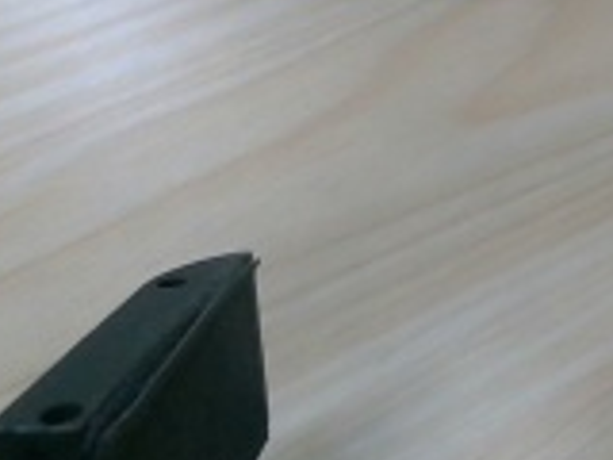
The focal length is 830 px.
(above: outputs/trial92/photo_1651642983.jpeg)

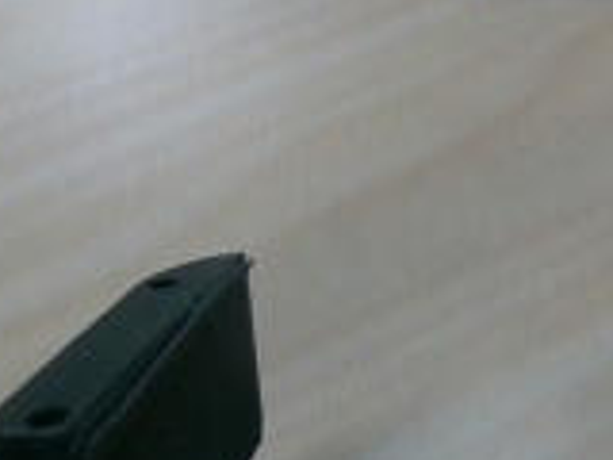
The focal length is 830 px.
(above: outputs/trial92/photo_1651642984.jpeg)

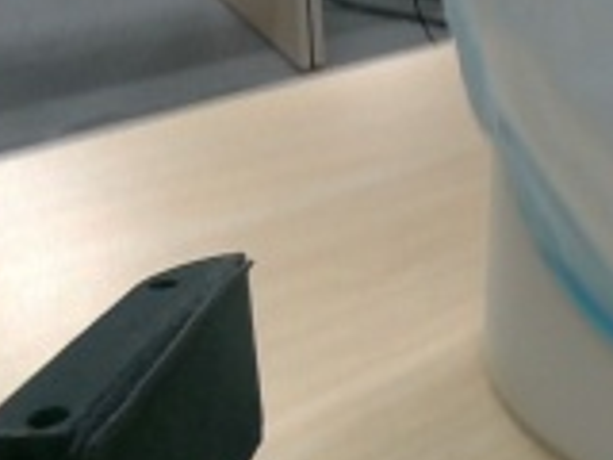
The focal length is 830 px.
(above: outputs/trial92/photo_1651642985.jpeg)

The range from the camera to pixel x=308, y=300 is 371 mm.
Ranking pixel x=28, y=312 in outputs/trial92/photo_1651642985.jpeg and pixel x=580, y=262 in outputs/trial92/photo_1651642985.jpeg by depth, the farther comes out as pixel x=28, y=312 in outputs/trial92/photo_1651642985.jpeg.
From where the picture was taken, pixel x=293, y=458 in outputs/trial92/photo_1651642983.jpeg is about 123 mm away.
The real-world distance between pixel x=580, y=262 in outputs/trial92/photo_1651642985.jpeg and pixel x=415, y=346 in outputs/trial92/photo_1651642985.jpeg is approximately 132 mm.
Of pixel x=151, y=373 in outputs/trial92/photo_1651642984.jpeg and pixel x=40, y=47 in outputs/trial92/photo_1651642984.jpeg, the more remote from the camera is pixel x=40, y=47 in outputs/trial92/photo_1651642984.jpeg.
